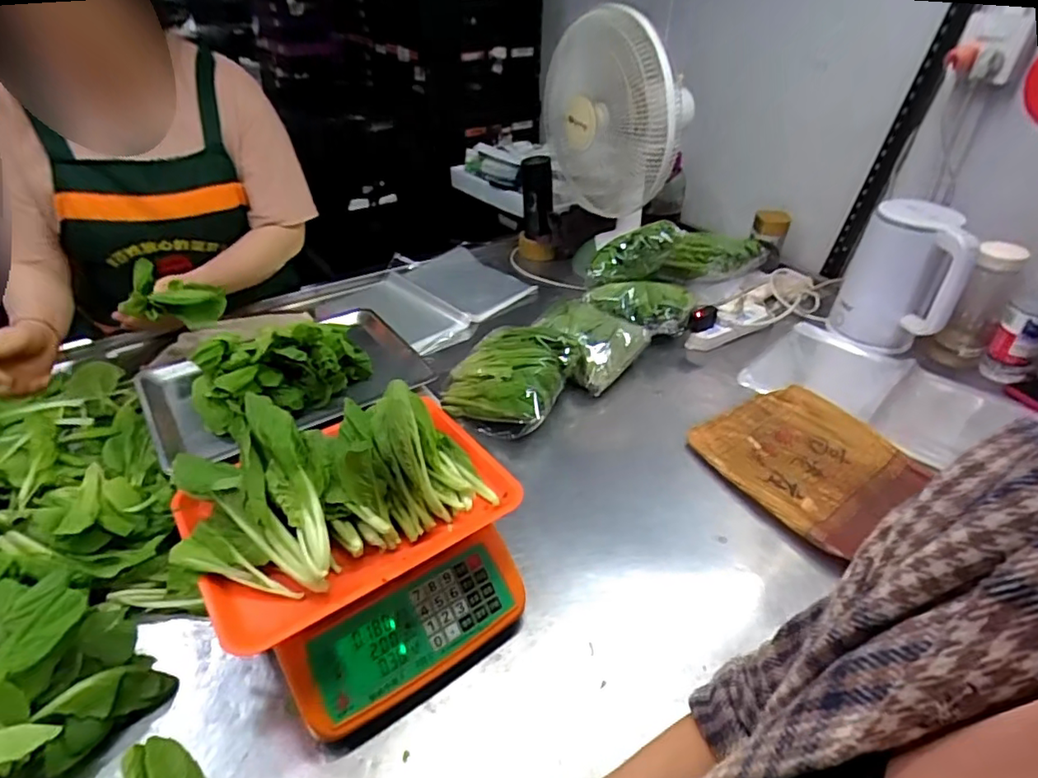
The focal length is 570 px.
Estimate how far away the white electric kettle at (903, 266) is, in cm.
98.4
